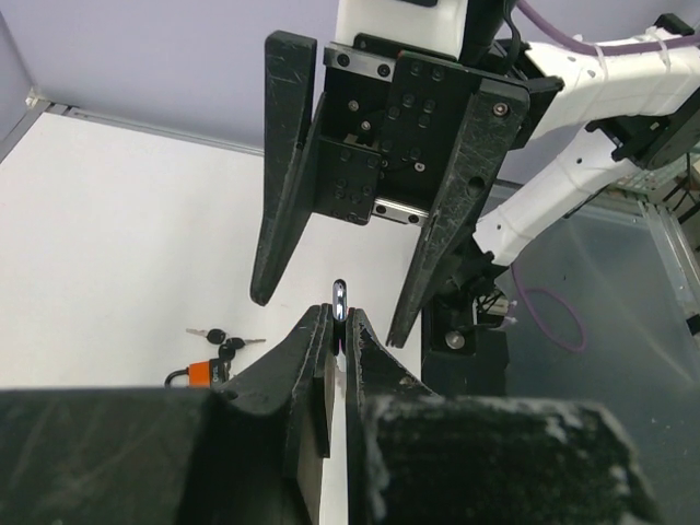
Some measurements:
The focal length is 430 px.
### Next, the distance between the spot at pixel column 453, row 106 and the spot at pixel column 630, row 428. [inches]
25.9 inches.

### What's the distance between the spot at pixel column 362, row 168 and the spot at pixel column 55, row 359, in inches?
20.4 inches.

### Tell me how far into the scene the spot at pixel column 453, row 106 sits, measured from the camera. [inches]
7.8 inches.

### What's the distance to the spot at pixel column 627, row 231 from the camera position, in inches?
34.9 inches.

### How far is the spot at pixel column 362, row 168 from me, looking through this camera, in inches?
9.0 inches.

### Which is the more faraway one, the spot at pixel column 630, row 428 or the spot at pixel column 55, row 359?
The spot at pixel column 630, row 428.

